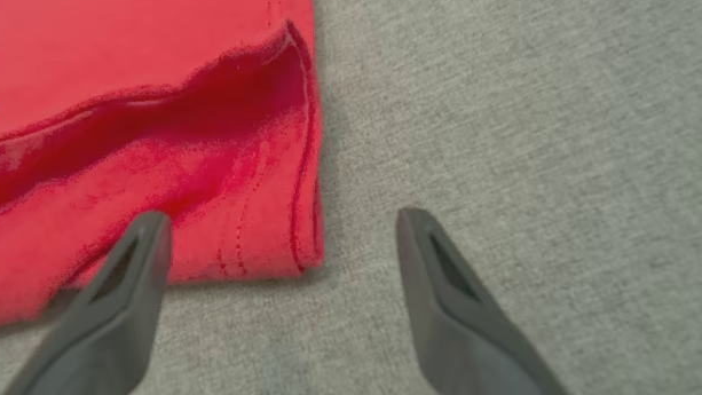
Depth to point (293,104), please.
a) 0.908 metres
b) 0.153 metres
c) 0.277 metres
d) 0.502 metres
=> b) 0.153 metres
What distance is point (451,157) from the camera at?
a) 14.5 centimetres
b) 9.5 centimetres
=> a) 14.5 centimetres
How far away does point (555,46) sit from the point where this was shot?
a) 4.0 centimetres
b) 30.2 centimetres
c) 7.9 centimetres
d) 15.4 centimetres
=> d) 15.4 centimetres
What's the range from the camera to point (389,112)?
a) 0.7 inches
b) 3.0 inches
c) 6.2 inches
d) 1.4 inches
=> c) 6.2 inches
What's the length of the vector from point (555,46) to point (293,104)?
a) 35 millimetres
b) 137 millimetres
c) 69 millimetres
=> c) 69 millimetres
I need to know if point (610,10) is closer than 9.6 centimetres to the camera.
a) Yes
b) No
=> b) No
